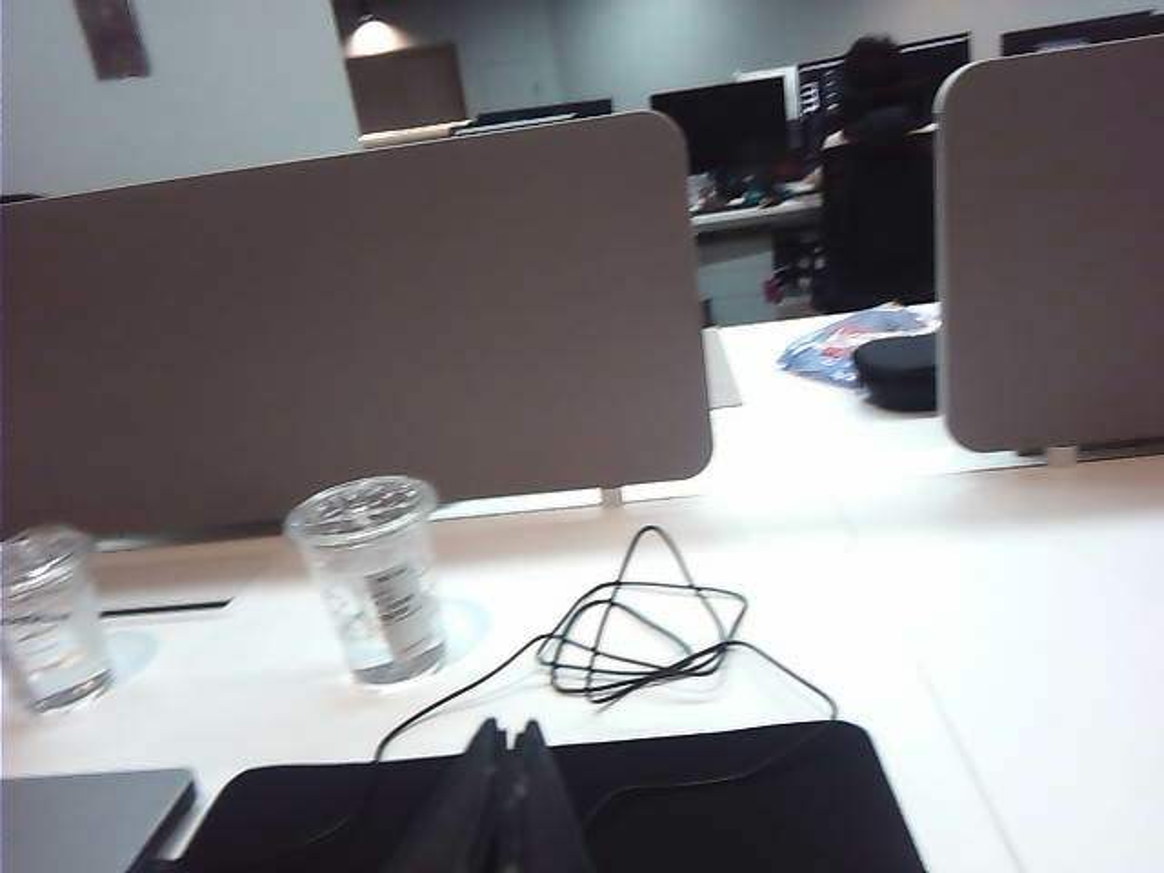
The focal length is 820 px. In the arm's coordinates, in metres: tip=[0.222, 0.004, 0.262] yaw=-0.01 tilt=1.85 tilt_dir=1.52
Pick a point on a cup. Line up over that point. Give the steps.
Cup: pixel (361, 531)
Going straight down, the gripper lands: below the image
Offset right in the image ≈ -0.156 m
Offset up in the image ≈ 0.385 m
Image right, in the arm's axes = (cos(yaw), sin(yaw)) = (cos(-0.01), sin(-0.01)) = (1.000, -0.010)
Image up, in the arm's axes = (-sin(yaw), cos(yaw)) = (0.010, 1.000)
Move = offset right × image right + offset up × image up = -0.156 × (1.000, -0.010) + 0.385 × (0.010, 1.000) = (-0.152, 0.387) m
Goal = tip + move = (0.222, 0.004) + (-0.152, 0.387) = (0.070, 0.391) m
Distance to move = √((-0.152)² + 0.387²) = 0.416 m
Already lined up (within 0.02 m)? 0.416 ≥ 0.02, so no
